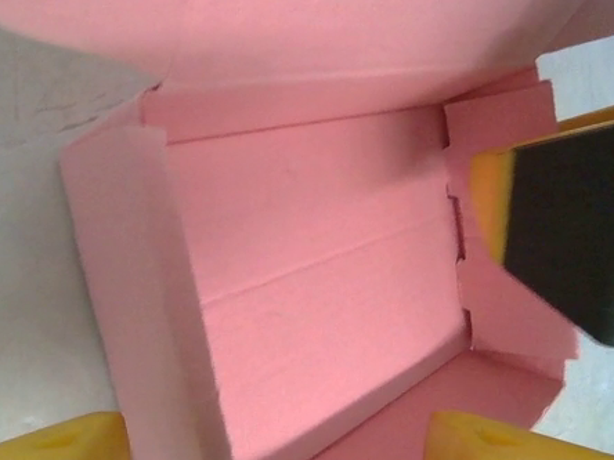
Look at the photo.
- How far into the scene is the spot at [578, 456], counting from the camera?
- 2.9 inches
- I need to know which of the spot at [340, 297] and the spot at [559, 379] is farther from the camera.
- The spot at [559, 379]
- Which object has the greater depth, the spot at [371, 167] or the spot at [85, 256]?
- The spot at [371, 167]
- camera to the spot at [545, 160] distance pls
- 5.6 inches
